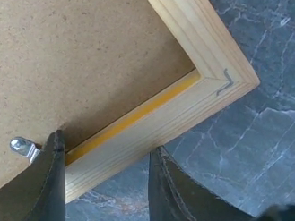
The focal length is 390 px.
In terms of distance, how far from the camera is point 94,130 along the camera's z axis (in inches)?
6.28

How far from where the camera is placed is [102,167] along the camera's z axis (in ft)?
0.51

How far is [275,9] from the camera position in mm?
142

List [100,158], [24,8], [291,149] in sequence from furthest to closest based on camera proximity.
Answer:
[291,149] > [100,158] > [24,8]

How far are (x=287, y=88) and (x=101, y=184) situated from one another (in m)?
0.09

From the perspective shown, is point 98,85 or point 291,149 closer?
point 98,85

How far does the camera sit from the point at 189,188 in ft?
0.32

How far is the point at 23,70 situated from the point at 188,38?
62 millimetres

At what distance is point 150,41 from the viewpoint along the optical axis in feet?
0.46

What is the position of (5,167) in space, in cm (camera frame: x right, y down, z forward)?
(-6.2, 2.5, 16.5)

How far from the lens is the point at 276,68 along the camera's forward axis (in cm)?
15.4

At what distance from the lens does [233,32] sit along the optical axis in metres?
0.14

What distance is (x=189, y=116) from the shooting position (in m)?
0.14

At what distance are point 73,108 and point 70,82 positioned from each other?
12 millimetres

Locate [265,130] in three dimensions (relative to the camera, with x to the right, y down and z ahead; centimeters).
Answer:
(5.0, 0.8, 16.9)

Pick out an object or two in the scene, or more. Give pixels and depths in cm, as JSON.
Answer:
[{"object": "small metal clip", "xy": [24, 147], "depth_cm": 16.0}]

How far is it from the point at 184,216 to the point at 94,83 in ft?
0.27

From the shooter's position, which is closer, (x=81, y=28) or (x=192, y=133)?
(x=81, y=28)
